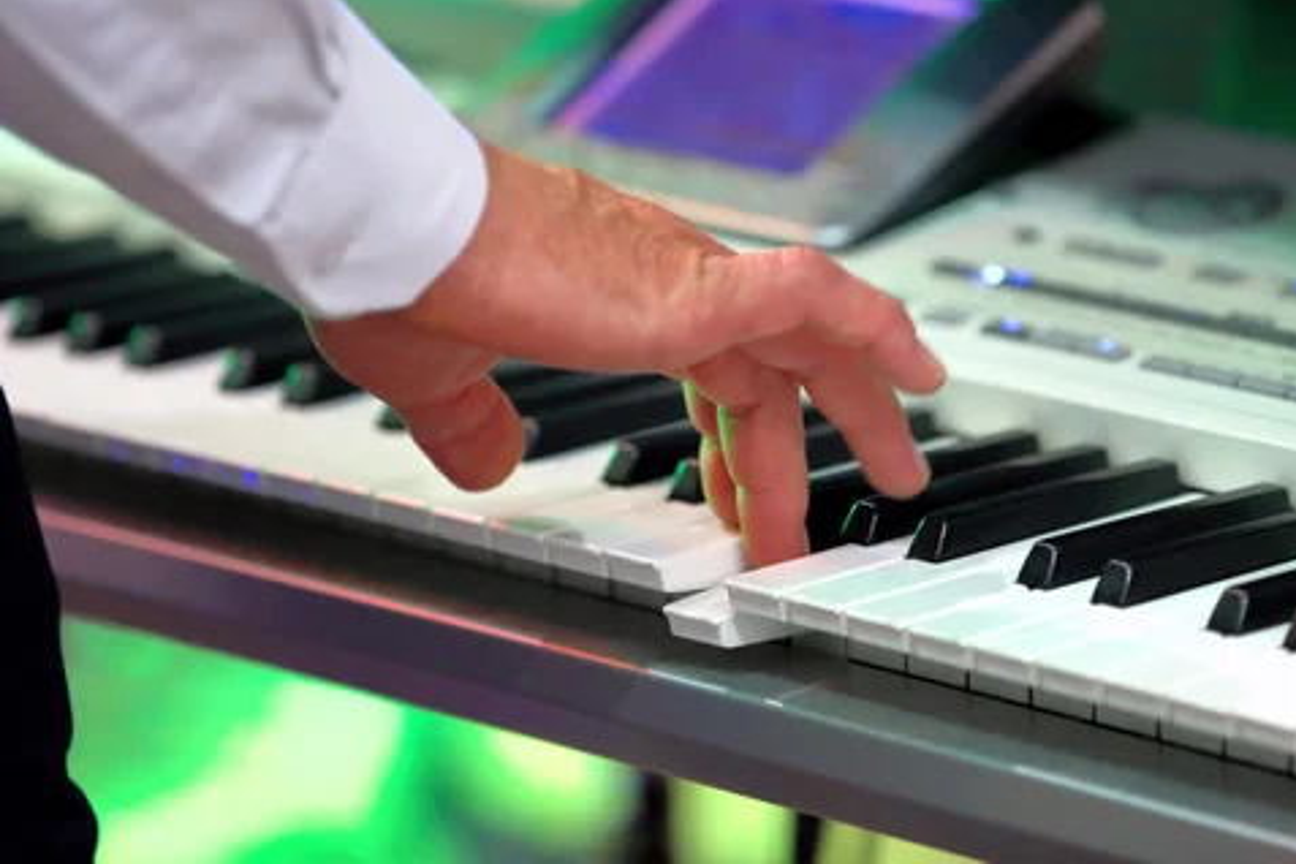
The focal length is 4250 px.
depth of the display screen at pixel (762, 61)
57.2 in
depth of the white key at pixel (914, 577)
44.0 in
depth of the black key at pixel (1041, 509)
45.5 in
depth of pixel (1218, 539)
44.2 in
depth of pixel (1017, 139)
55.6 in
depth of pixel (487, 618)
45.0 in
